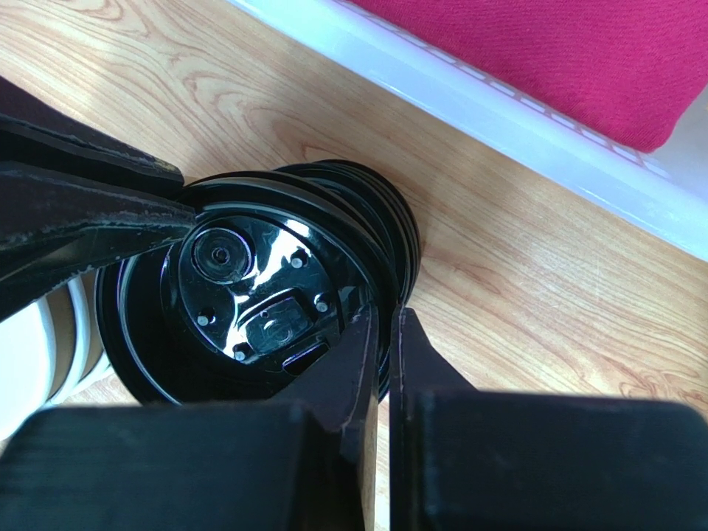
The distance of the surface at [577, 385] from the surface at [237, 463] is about 254 mm.
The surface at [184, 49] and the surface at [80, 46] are 66 mm apart.
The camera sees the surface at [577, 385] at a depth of 246 mm.
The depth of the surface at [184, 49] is 262 mm.
